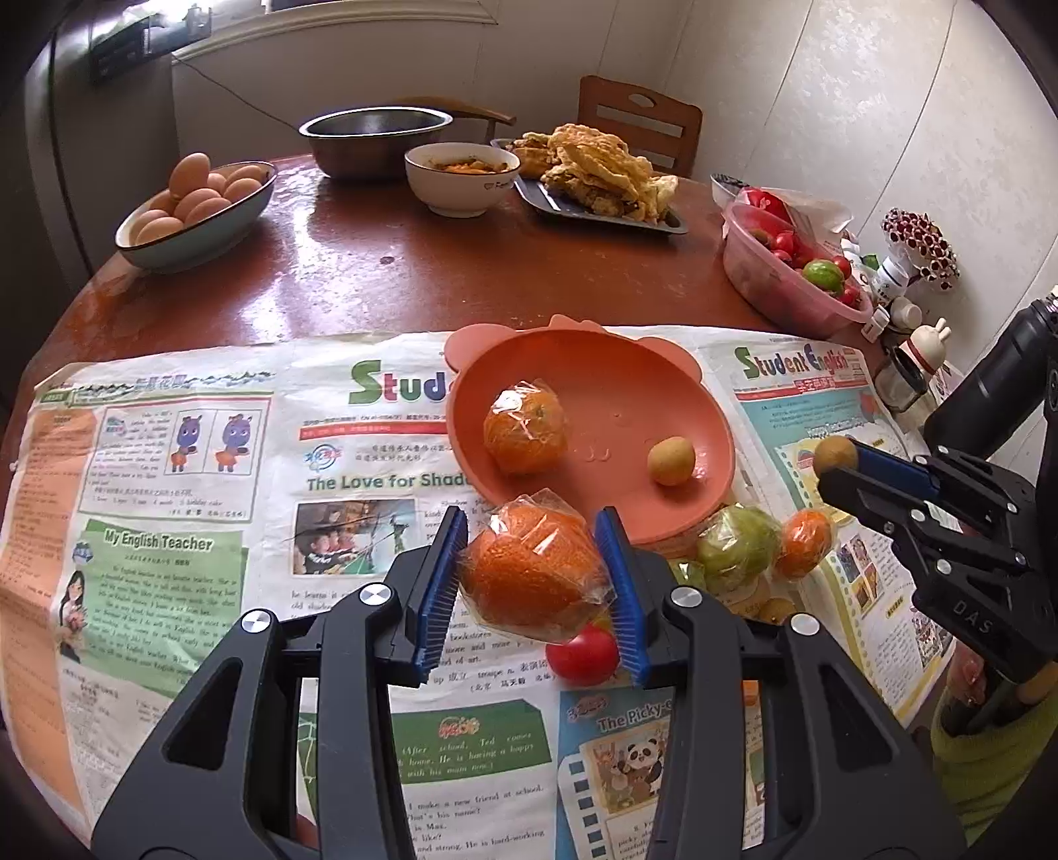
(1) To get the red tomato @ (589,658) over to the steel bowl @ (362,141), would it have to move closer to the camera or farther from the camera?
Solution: Farther
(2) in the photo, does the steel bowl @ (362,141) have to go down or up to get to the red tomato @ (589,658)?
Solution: Down
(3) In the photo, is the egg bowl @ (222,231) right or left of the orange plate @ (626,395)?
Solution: Left
